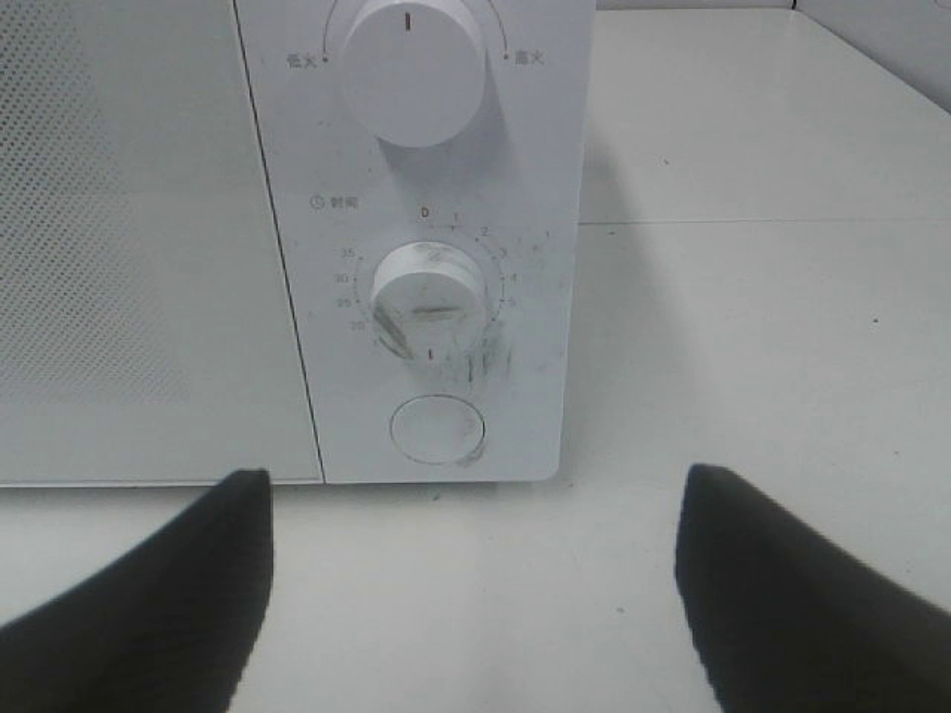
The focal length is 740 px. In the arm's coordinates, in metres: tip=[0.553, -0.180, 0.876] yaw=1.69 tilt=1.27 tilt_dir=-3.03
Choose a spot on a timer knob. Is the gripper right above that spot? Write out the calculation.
Timer knob: at (431, 297)
Going straight down, the gripper lands: below the picture
Offset right in the picture ≈ -0.010 m
Offset up in the picture ≈ 0.108 m
Picture right, in the arm's axes = (cos(yaw), sin(yaw)) = (cos(1.69), sin(1.69)) = (-0.119, 0.993)
Picture up, in the arm's axes = (-sin(yaw), cos(yaw)) = (-0.993, -0.119)
Move = offset right × picture right + offset up × picture up = -0.010 × (-0.119, 0.993) + 0.108 × (-0.993, -0.119) = (-0.106, -0.023) m
Target = tip + move = (0.553, -0.180) + (-0.106, -0.023) = (0.447, -0.203) m
Length of the move = √((-0.106)² + (-0.023)²) = 0.108 m
Lined up (within 0.02 m)? 0.108 ≥ 0.02, so no
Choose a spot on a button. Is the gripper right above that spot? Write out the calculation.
Button: at (437, 431)
Going straight down, the gripper lands: below the picture
Offset right in the picture ≈ -0.008 m
Offset up in the picture ≈ 0.121 m
Picture right, in the arm's axes = (cos(yaw), sin(yaw)) = (cos(1.69), sin(1.69)) = (-0.119, 0.993)
Picture up, in the arm's axes = (-sin(yaw), cos(yaw)) = (-0.993, -0.119)
Move = offset right × picture right + offset up × picture up = -0.008 × (-0.119, 0.993) + 0.121 × (-0.993, -0.119) = (-0.119, -0.022) m
Target = tip + move = (0.553, -0.180) + (-0.119, -0.022) = (0.434, -0.202) m
Length of the move = √((-0.119)² + (-0.022)²) = 0.121 m
Lined up (within 0.02 m)? 0.121 ≥ 0.02, so no
